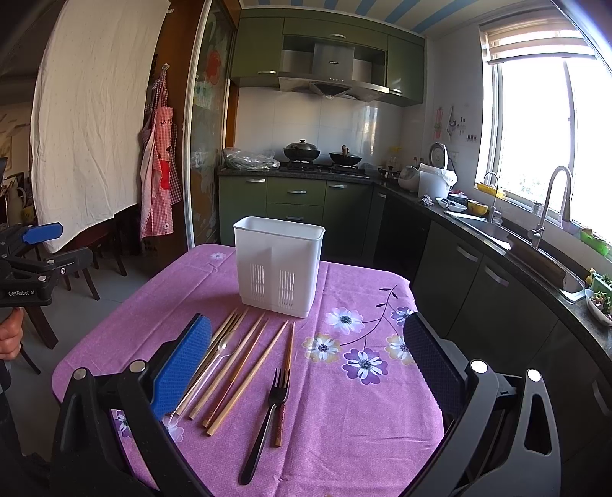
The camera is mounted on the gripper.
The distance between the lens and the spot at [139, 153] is 1061 mm.
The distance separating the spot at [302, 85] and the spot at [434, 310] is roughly 2045 mm.
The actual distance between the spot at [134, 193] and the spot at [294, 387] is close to 1378 mm.
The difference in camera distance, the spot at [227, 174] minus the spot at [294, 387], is 1475 mm.
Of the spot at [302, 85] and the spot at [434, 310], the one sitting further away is the spot at [302, 85].
